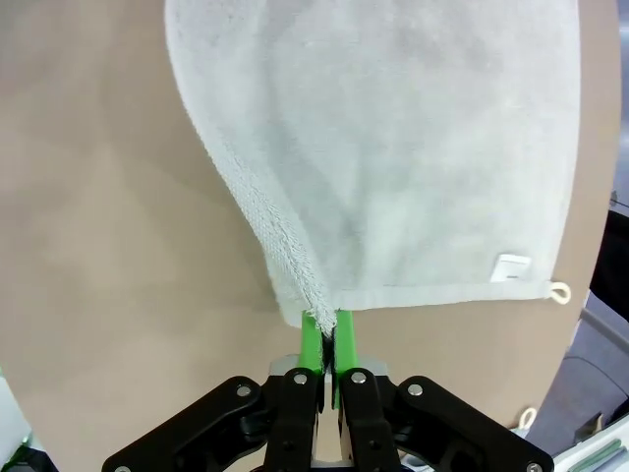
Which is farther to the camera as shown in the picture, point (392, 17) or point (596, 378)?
point (596, 378)

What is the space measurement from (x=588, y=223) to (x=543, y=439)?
2533 millimetres

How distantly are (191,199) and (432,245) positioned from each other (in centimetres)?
16.8

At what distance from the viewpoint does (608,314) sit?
1.534 m

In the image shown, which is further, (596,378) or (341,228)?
(596,378)

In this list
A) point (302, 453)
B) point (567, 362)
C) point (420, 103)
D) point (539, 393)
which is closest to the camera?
point (302, 453)

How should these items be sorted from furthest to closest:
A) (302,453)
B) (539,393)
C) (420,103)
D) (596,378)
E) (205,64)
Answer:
(596,378) > (539,393) > (420,103) > (205,64) > (302,453)

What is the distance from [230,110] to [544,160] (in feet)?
0.770

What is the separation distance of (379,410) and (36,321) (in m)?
0.285

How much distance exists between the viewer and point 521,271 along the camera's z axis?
10.47 inches

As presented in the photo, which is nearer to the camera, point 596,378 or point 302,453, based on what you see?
point 302,453

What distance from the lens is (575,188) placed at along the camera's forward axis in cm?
25.0

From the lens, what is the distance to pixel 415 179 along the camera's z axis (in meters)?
0.228

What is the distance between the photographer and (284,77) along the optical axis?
0.197 metres

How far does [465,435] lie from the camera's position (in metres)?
0.079

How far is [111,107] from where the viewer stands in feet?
0.612

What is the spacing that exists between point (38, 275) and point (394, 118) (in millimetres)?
282

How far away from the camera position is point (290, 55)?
19.3 cm

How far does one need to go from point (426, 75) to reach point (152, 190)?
19.0 centimetres

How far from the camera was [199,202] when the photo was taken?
21.5cm

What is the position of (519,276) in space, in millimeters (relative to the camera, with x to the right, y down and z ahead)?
(172, 27, 267)

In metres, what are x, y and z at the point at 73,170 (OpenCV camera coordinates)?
(-0.162, -0.049, 0.195)

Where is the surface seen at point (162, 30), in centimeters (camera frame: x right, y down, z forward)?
(-9.4, -13.0, 17.6)
